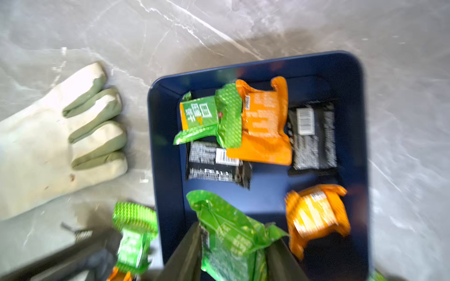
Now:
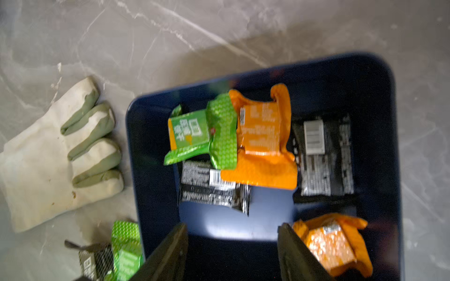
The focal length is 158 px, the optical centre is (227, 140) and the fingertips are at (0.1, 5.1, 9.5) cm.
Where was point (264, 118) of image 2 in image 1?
[265, 104]
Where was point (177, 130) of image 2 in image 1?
[188, 112]
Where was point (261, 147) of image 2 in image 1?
[263, 128]
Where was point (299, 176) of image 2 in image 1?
[293, 153]
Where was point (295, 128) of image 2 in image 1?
[290, 114]
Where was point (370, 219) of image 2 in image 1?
[348, 187]
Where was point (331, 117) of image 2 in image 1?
[319, 105]
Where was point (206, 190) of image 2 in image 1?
[212, 167]
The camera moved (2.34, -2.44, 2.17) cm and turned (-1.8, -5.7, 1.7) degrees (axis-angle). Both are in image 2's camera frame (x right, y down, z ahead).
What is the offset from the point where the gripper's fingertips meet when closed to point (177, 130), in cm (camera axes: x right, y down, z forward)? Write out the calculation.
Match in image 1: (188, 112)
Lens distortion: small
Without the rotation = (188, 112) rotated by (1.8, 5.7, -1.7) degrees = (203, 108)
Disparity in x = 203 - 177 = 26 px
Pixels from centre = 203 - 227 = -24 px
Depth = (focal length · move right - pixels from centre · move ahead) / disparity = (158 · 2.34 - (-24) · 2.17) / 26 = (369.72 - (-52.08)) / 26 = 421.8 / 26 = 16.2 cm
Right of the camera = (x - centre x) · depth / focal length = (177 - 227) · 16.2 / 158 = -5.1 cm
Down from the camera = (y - centre y) · depth / focal length = (130 - 140) · 16.2 / 158 = -1.0 cm
From the fingertips = (right, down, depth) - fingertips = (-5.1, -1.0, 16.2) - (0.1, 5.1, 9.5) = (-5.2, -6.1, 6.7) cm
Between the fingers? no
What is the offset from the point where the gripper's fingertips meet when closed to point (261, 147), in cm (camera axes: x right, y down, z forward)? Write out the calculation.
Match in image 1: (263, 128)
Lens distortion: small, but non-square pixels can throw off triangulation
Depth by eye ≈ 14.6 cm
Right of the camera ≈ 3.1 cm
Down from the camera ≈ 0.5 cm
From the fingertips = (right, down, depth) - fingertips = (3.1, 0.5, 14.6) - (0.1, 5.1, 9.5) = (3.0, -4.6, 5.1) cm
Between the fingers? no
